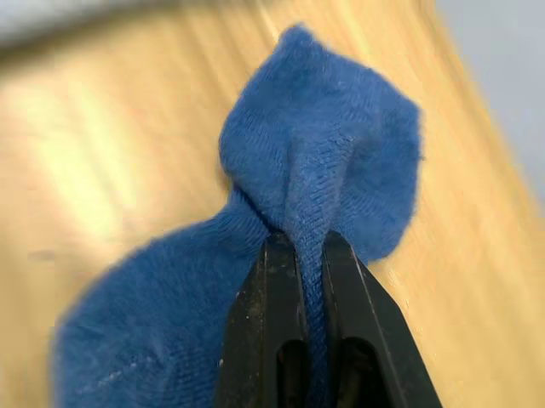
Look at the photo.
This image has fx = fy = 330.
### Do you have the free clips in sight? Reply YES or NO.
NO.

